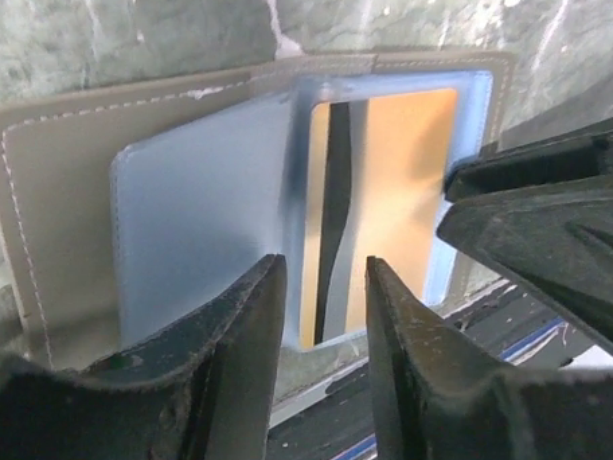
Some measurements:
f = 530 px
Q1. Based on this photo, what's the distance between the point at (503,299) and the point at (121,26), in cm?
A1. approx 21.5 cm

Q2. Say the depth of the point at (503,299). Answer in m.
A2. 0.260 m, roughly.

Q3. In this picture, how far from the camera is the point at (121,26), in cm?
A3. It's about 11.8 cm away.

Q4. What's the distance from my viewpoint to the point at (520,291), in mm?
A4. 264 mm or so.

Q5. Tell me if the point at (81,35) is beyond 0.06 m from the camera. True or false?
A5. True.

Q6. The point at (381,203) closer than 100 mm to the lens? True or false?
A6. False.

